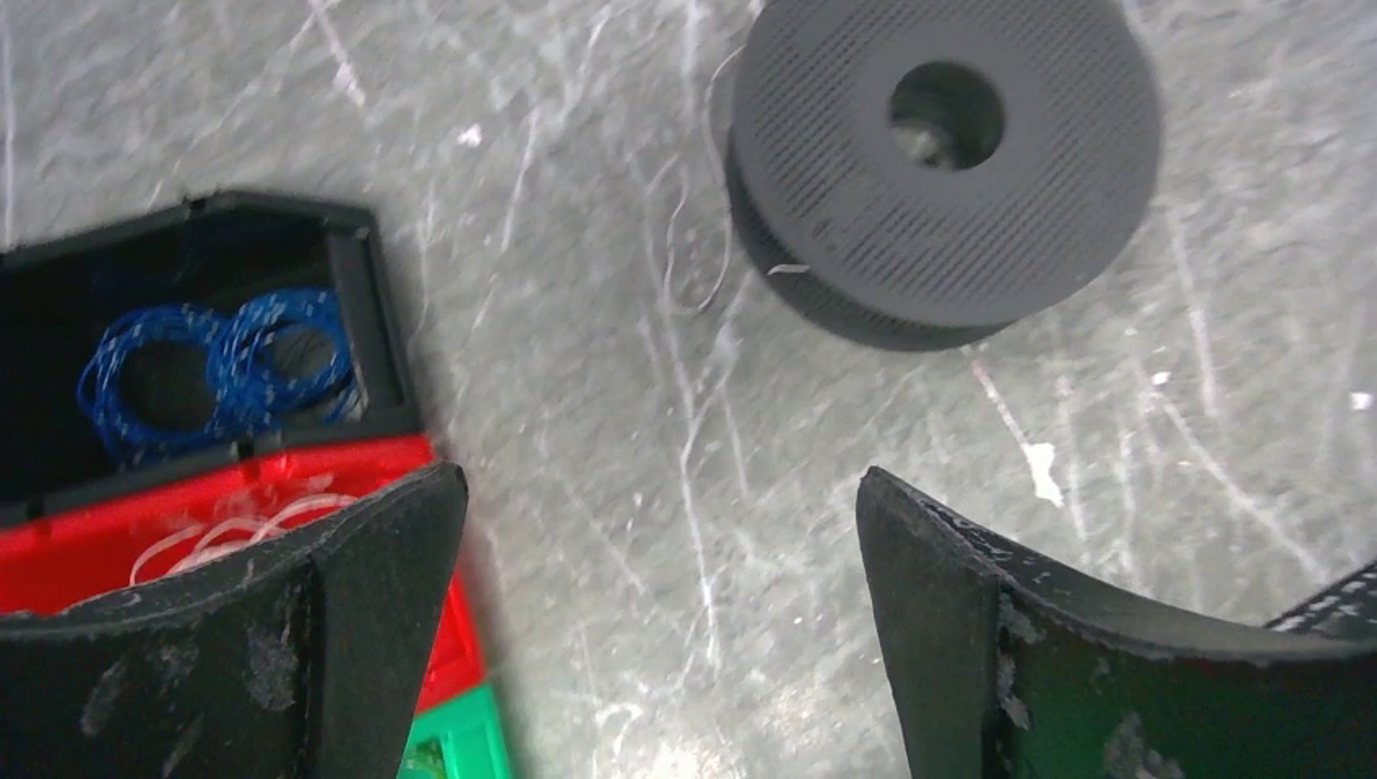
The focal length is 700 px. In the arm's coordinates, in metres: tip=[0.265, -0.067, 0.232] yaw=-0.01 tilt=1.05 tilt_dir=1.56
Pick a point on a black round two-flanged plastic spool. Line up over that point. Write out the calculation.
Black round two-flanged plastic spool: at (897, 190)
Spot straight below the gripper: (673, 497)
Offset right in the image ≈ 0.100 m
Offset up in the image ≈ 0.136 m
Image right, in the arm's axes = (cos(yaw), sin(yaw)) = (cos(-0.01), sin(-0.01)) = (1.000, -0.010)
Image up, in the arm's axes = (-sin(yaw), cos(yaw)) = (0.010, 1.000)
Move = offset right × image right + offset up × image up = 0.100 × (1.000, -0.010) + 0.136 × (0.010, 1.000) = (0.101, 0.135) m
Target = tip + move = (0.265, -0.067) + (0.101, 0.135) = (0.366, 0.068) m
Length of the move = √(0.101² + 0.135²) = 0.169 m
Already lined up (within 0.02 m)? 0.169 ≥ 0.02, so no
